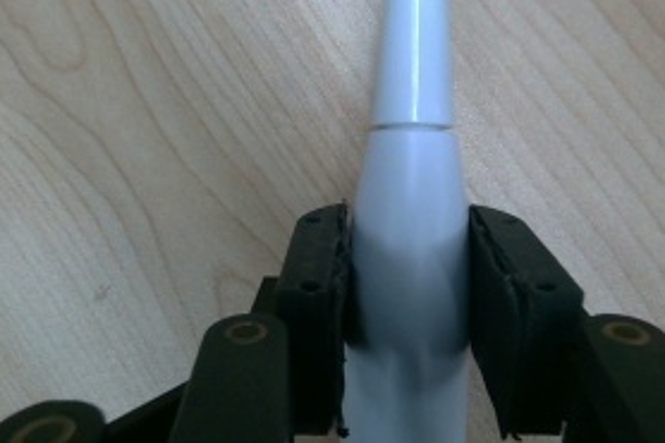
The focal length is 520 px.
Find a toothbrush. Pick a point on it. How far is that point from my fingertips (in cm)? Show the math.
Where the fingertips would meet: at (403, 255), depth ≈ 11.2 cm
Toothbrush: at (391, 255), depth ≈ 8.7 cm
Ahead = object depth - fingertip depth = 8.7 - 11.2 = -2.5 cm
Right of the fingertips ≈ -0.4 cm
Down from the fingertips ≈ -0.2 cm
Straight-line distance = √(ahead² + right² + down²) = √((-2.5)² + (-0.4)² + (-0.2)²) = 2.5 cm
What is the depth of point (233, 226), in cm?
11.3
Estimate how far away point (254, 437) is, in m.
0.05
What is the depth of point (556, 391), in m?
0.08
